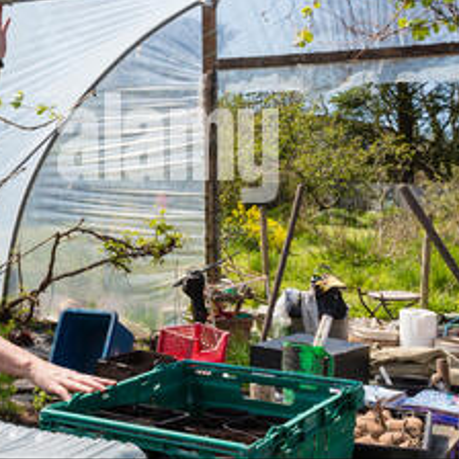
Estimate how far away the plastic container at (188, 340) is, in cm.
419.1
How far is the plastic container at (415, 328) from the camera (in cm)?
406.6
